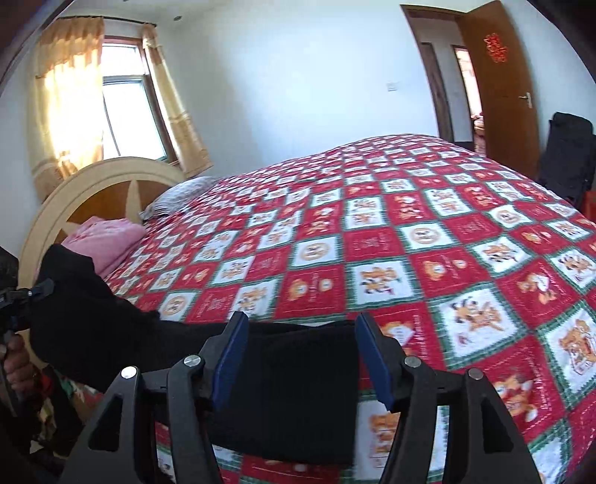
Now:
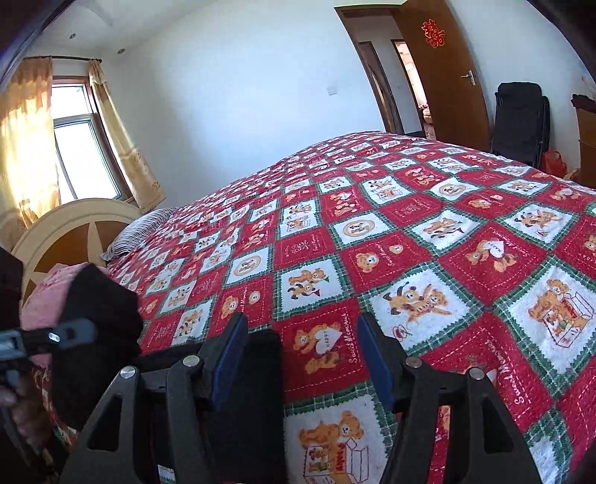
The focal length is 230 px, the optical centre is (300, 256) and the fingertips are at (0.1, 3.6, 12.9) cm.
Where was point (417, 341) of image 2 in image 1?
[476, 348]
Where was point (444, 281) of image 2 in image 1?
[499, 301]
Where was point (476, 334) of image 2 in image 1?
[520, 350]
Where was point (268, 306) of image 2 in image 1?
[341, 296]
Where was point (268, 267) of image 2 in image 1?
[338, 257]
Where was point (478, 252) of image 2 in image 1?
[528, 282]
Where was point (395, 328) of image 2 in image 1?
[459, 335]
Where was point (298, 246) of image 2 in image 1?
[367, 242]
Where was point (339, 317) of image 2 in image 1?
[411, 317]
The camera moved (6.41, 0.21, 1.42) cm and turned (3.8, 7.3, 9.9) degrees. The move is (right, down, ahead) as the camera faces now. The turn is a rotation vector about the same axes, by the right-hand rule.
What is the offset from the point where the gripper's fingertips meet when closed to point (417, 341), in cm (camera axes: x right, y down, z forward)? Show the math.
Match in image 1: (476, 348)
Lens distortion: too large to triangulate
Estimated depth ≈ 15.2 cm
Right of the camera ≈ 9.1 cm
Down from the camera ≈ 6.6 cm
From the fingertips = (right, down, depth) - fingertips = (9.1, 6.6, 15.2) - (0.1, 3.6, 12.9) = (9.0, 3.0, 2.3) cm
Between the fingers? no
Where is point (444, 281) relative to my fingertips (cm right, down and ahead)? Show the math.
Match in image 1: (499, 301)
Lens distortion: too large to triangulate
Estimated depth ≈ 18.5 cm
Right of the camera ≈ 13.6 cm
Down from the camera ≈ 2.4 cm
From the fingertips = (right, down, depth) - fingertips = (13.6, 2.4, 18.5) - (0.1, 3.6, 12.9) = (13.5, -1.2, 5.6) cm
Between the fingers? no
